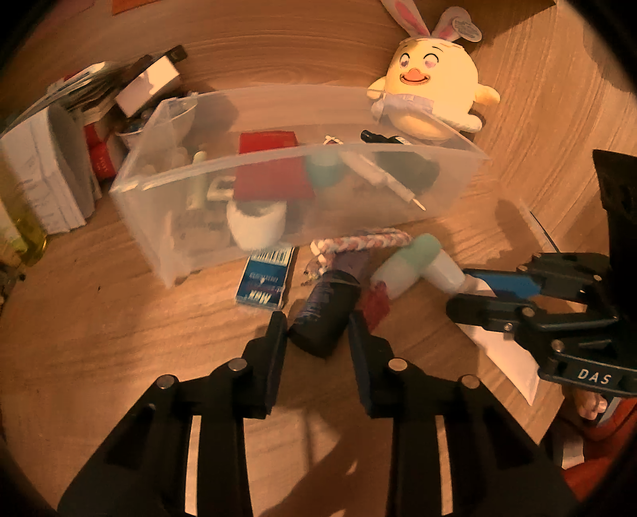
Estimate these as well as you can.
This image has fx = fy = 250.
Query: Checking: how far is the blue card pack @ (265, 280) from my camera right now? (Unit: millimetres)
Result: I'd estimate 146 mm.
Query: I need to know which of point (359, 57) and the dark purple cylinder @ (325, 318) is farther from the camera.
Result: Point (359, 57) sits farther back.
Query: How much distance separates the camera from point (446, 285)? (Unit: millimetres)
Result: Around 128 mm.
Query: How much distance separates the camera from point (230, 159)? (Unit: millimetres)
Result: The camera is 95 mm from point (230, 159).
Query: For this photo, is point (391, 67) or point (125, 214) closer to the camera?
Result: It looks like point (125, 214) is nearer.
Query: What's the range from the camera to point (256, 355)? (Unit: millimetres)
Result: That's 86 mm.
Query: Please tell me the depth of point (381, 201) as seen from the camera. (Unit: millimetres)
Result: Looks like 160 mm.
